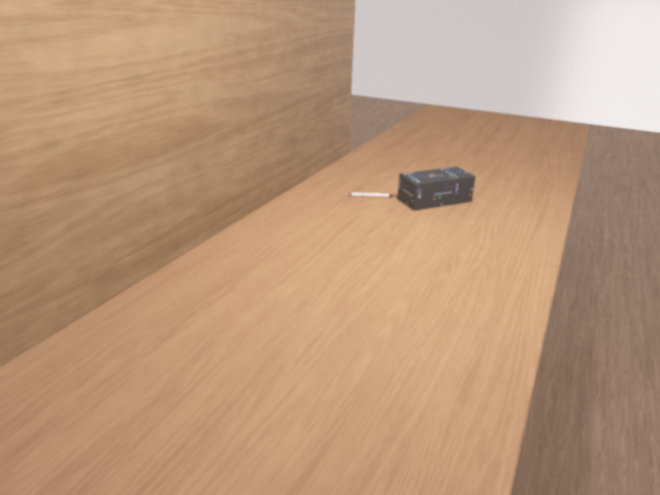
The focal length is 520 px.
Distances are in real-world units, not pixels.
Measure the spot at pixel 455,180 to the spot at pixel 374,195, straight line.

17.4 cm

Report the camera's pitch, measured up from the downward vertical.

63°

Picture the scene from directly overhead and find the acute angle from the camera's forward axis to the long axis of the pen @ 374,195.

89°

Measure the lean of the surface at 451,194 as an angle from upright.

0°

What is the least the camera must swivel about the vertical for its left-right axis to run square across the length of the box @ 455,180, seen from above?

66°

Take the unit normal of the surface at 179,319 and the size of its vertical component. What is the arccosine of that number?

0°

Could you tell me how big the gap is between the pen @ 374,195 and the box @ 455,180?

1.1 cm

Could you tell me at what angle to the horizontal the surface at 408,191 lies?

90°

